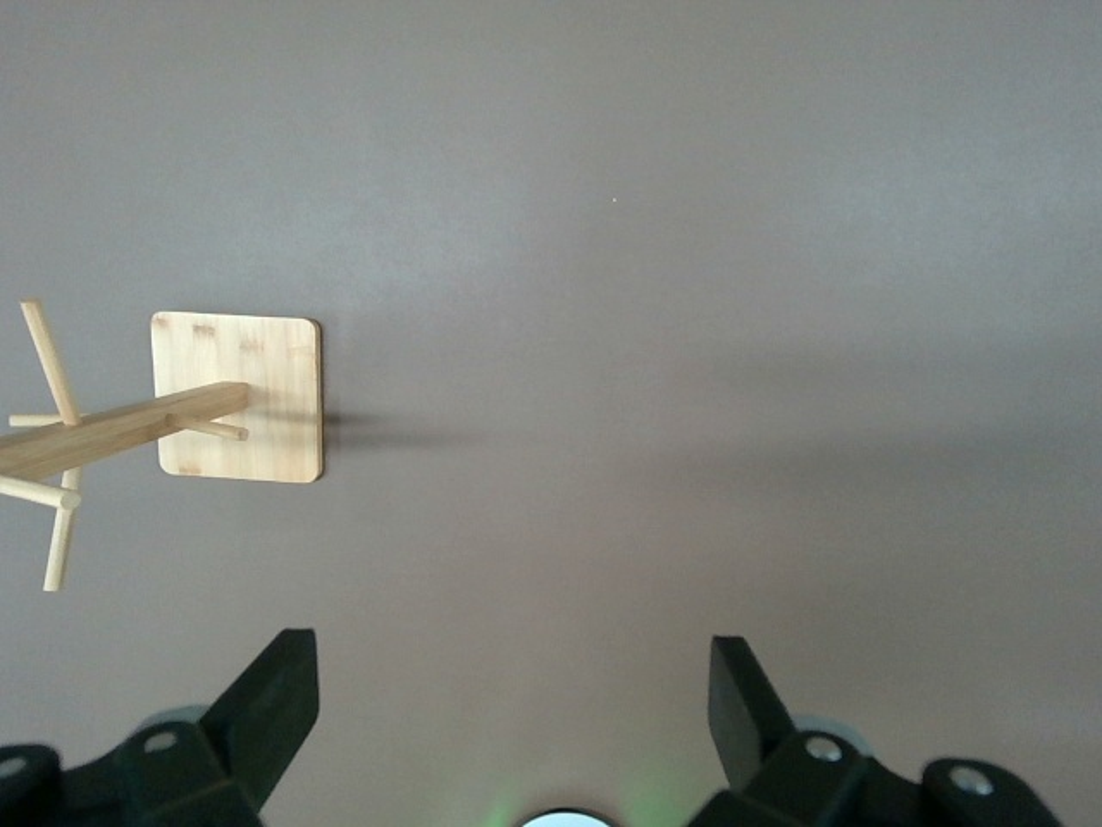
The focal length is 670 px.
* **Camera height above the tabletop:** 0.63 m
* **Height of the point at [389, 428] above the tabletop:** 0.00 m
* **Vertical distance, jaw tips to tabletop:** 0.48 m
